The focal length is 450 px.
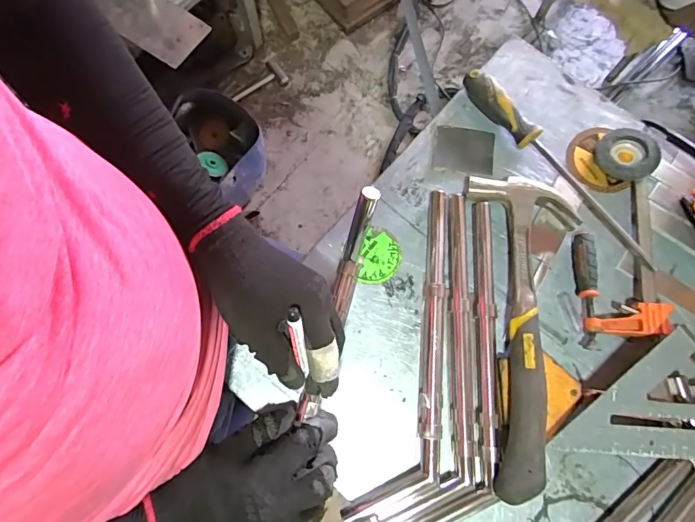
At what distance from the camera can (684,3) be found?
4.124 ft

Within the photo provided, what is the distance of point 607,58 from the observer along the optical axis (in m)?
1.634

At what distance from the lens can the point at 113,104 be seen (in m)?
0.353

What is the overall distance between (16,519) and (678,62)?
209.4 cm

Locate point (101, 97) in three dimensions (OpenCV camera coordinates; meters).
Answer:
(-0.189, -0.125, 0.349)

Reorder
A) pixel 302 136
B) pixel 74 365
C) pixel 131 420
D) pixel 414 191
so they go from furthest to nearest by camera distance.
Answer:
1. pixel 302 136
2. pixel 414 191
3. pixel 131 420
4. pixel 74 365

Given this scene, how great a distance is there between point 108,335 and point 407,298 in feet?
1.031

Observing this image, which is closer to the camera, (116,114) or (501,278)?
(116,114)

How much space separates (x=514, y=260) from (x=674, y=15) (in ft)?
4.275

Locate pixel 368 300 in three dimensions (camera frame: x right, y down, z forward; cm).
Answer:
(2.4, 4.4, 50.3)

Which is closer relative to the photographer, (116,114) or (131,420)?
(131,420)

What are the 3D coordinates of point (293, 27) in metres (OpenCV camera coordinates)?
(-0.195, -0.844, 1.644)

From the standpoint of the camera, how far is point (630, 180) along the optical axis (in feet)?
1.727

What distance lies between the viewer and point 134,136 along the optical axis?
365 mm

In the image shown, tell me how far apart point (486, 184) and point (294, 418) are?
0.326m

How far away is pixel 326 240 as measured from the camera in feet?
1.706

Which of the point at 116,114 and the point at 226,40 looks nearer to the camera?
the point at 116,114

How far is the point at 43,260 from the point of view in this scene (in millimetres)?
231

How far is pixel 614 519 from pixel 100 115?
0.595 metres

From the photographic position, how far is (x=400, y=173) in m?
0.537

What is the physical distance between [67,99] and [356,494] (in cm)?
43.3

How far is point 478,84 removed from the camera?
1.782 ft

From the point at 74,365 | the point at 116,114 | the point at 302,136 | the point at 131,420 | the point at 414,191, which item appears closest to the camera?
the point at 74,365
